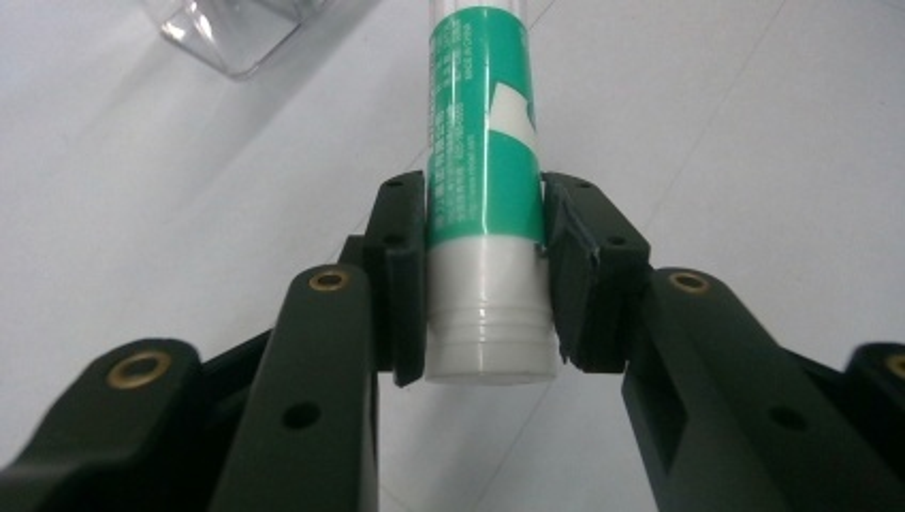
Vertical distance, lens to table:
16.4 centimeters
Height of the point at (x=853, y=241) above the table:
0.0 centimeters
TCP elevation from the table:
6.5 centimeters
